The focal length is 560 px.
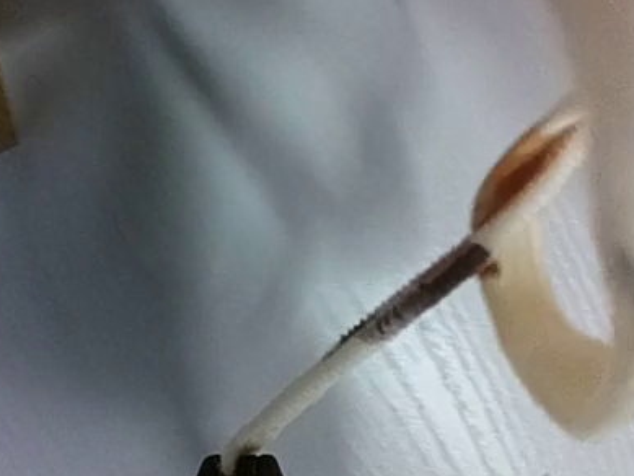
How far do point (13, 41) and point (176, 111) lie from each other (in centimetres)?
4.2

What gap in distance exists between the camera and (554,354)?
0.379 feet

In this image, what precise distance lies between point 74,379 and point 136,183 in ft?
0.144

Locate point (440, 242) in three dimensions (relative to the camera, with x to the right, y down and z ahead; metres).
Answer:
(0.026, 0.001, 0.113)

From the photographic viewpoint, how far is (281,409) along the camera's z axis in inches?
4.32

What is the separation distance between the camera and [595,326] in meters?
0.116

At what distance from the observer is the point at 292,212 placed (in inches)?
4.33

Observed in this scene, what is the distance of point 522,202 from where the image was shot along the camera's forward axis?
0.113 m

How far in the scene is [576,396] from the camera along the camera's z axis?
0.117 metres

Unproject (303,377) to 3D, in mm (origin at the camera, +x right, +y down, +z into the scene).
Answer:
(-2, 28, 111)

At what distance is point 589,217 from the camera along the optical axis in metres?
0.116

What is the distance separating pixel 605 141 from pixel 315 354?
8.1 cm

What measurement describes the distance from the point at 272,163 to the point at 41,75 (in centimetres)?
5.4

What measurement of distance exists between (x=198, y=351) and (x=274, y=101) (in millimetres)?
53

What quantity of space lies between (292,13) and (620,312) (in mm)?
100

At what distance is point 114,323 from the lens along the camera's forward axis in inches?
4.23

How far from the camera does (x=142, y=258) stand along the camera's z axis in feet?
0.353

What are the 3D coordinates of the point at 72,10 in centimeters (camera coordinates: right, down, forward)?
(-5.2, -4.9, 10.5)
